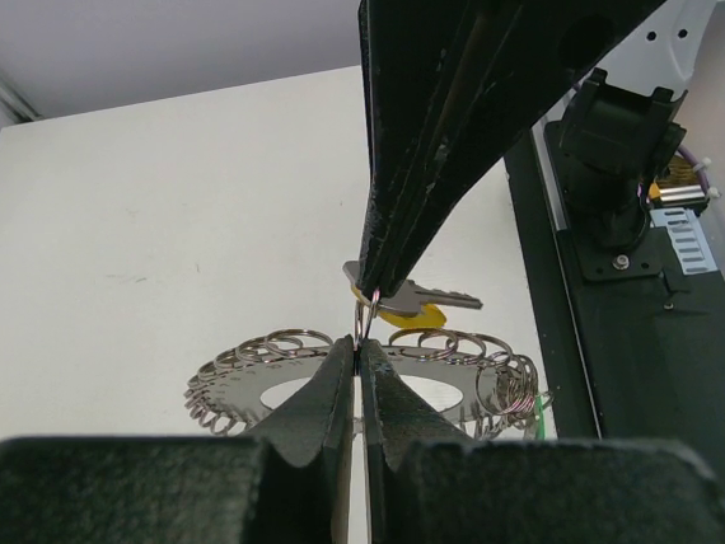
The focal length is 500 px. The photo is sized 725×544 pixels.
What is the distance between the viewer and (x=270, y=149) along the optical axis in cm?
62.4

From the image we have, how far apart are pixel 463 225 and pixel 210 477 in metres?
0.51

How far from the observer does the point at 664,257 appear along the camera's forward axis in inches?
18.05

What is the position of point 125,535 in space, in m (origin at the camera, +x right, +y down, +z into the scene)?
(-0.015, 0.016, 0.030)

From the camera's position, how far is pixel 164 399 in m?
0.49

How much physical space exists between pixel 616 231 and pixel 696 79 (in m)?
0.24

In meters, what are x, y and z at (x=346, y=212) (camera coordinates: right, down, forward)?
(-0.018, -0.065, 0.556)

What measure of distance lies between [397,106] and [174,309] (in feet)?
1.60

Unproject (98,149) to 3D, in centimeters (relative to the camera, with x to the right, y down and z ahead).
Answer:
(-35.9, -16.7, 68.2)

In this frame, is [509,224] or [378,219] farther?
[509,224]

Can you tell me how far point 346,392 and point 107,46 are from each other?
76.4 cm

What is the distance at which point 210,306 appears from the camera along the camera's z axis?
20.82 inches

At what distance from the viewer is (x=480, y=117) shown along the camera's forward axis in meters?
0.10

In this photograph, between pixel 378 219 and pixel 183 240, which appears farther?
pixel 183 240

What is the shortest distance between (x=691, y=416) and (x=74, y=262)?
65.3 cm

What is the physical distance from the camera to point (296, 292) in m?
0.52

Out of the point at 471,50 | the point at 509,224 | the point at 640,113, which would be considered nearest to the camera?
the point at 471,50

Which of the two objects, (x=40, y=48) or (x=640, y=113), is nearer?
(x=640, y=113)

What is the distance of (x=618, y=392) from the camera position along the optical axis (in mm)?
412

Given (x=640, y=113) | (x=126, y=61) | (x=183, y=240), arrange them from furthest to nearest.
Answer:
(x=126, y=61)
(x=183, y=240)
(x=640, y=113)

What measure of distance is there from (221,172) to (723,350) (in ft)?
1.81

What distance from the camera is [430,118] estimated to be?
9.9 cm

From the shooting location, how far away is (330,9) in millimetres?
658
